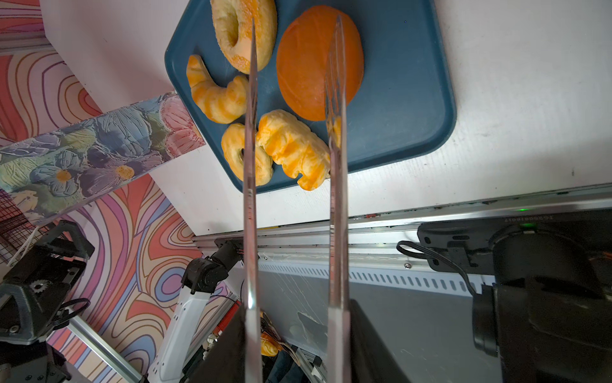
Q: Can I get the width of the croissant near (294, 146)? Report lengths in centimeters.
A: 5.9 centimetres.
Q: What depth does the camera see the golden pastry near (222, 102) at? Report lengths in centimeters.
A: 30.7 centimetres.
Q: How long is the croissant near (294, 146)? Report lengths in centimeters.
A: 10.9 centimetres.
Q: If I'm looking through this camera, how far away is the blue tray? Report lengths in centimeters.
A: 22.5 centimetres.
